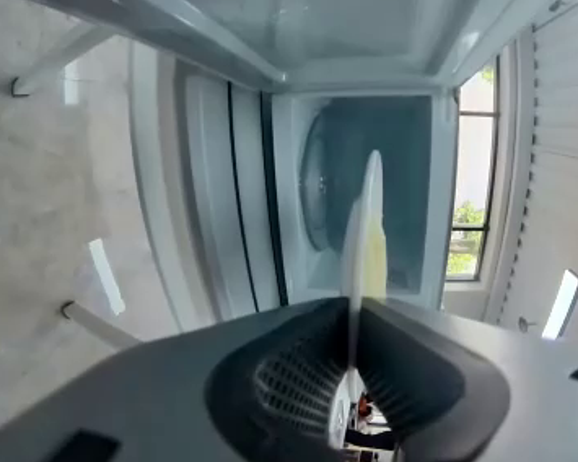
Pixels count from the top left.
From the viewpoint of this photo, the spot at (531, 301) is 2.09 m away.
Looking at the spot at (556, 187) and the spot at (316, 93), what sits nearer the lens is the spot at (316, 93).
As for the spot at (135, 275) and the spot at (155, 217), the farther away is the spot at (135, 275).
